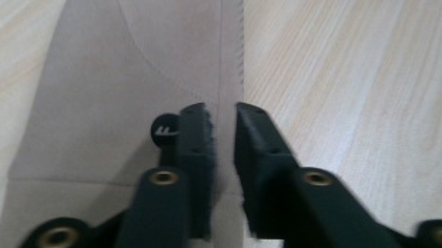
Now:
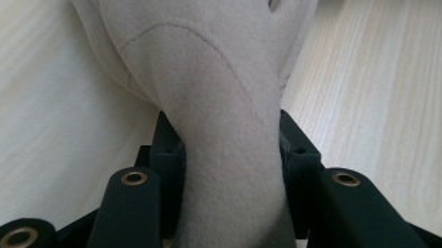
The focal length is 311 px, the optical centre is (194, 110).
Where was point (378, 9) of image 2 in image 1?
out of view
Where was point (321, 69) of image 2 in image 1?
[314, 13]
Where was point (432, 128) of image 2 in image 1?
[434, 74]
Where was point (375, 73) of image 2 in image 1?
[373, 20]
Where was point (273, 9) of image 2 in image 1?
out of view
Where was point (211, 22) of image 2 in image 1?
out of view
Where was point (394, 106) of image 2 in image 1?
[391, 50]
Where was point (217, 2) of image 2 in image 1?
out of view
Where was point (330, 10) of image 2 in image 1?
out of view
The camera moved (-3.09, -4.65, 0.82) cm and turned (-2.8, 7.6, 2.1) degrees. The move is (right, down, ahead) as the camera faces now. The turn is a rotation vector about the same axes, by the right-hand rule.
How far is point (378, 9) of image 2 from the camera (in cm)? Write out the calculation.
In image 1: out of view, so can't triangulate
Depth ≈ 21.9 cm
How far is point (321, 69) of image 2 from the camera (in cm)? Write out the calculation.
In image 1: (314, 13)
Lens distortion: small
Corrected for the turn = (314, 13) rotated by (2.8, -7.6, -2.1) degrees = (266, -3)
Disparity in y = -3 − 69 = -72 px
Pixels from centre = -3 − 110 = -113 px
Depth = (focal length × move down − pixels from centre × move ahead) ÷ disparity = (311 × (-4.65) − (-113) × 0.82) ÷ (-72) = (-1446.15 − (-92.66)) ÷ (-72) = -1353.49 ÷ (-72) = 18.8 cm
